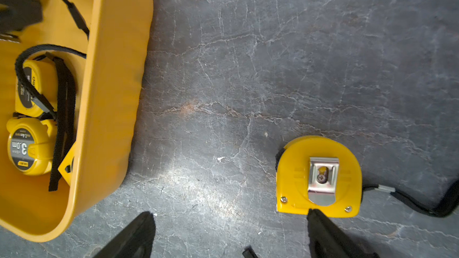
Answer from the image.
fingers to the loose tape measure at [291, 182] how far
The gap is 6.0 cm.

